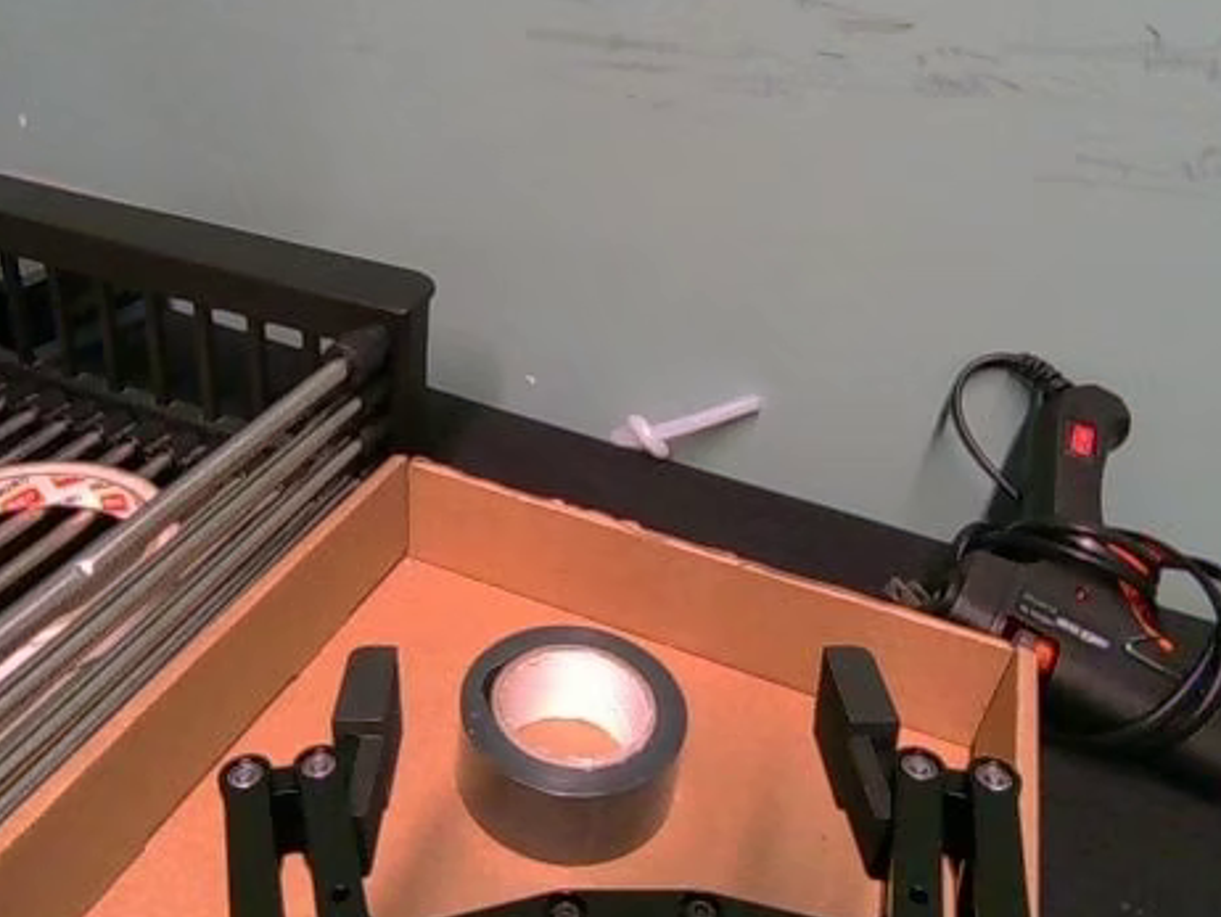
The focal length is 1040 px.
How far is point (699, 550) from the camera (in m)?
0.320
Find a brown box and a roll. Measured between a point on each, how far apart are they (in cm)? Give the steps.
Brown box: pixel (101, 886), depth ≈ 24.2 cm
Roll: pixel (572, 709), depth ≈ 29.8 cm
Difference in the image plane ≈ 11.3 cm
Depth difference = 29.8 − 24.2 = 5.6 cm
Straight-line distance = √(difference in the image plane² + depth difference²) = √(11.3² + 5.6²) = 12.6 cm
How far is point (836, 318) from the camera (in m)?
0.389
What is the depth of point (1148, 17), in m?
0.311
